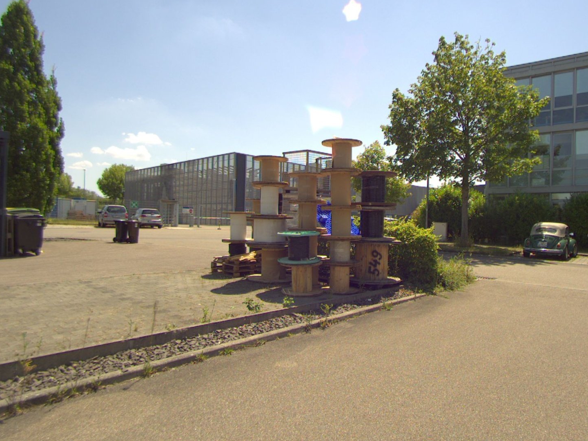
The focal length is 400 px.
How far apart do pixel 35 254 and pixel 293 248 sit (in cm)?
906

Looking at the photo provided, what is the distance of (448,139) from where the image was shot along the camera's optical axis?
1870 centimetres

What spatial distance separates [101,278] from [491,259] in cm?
1229

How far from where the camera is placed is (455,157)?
2098 cm

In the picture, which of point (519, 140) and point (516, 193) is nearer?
point (519, 140)

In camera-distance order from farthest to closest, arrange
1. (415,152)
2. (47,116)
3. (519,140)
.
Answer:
(415,152) > (519,140) > (47,116)

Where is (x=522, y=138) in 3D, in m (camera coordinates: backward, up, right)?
(-18.75, 3.78, 11.00)

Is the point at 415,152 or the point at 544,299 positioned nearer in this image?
the point at 544,299

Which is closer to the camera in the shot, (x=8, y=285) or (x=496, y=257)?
(x=8, y=285)

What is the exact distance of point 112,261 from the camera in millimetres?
10860

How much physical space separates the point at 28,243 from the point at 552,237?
1864 cm

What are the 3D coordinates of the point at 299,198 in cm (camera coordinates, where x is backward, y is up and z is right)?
(-793, 41, 10)

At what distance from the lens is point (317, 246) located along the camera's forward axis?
9.21 meters

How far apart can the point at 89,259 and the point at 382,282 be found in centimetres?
800

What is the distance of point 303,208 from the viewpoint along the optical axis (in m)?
8.14

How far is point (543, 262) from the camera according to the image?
538 inches

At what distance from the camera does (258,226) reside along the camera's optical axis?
8608 mm

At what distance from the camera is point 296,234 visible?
24.0 feet

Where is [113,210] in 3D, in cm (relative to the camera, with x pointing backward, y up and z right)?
(-2965, 71, -1295)

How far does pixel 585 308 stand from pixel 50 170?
1860 cm

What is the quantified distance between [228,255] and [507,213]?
1855 cm

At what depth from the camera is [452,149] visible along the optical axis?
64.2 feet

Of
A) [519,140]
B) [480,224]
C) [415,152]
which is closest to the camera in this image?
[519,140]
